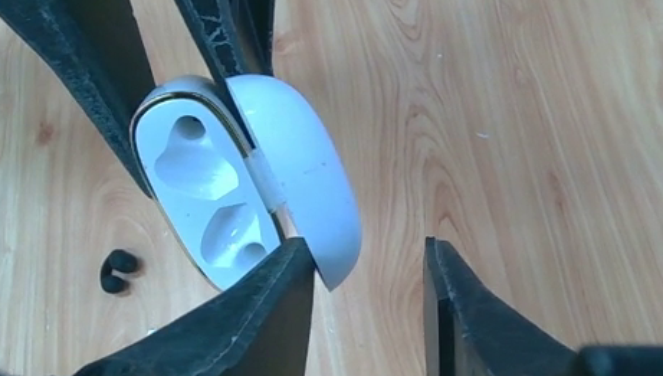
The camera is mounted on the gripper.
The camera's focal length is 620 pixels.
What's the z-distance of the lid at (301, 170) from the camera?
approximately 5.0 inches
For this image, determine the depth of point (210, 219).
approximately 5.6 inches
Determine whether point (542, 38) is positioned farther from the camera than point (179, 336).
yes
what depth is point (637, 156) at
approximately 13.9 inches
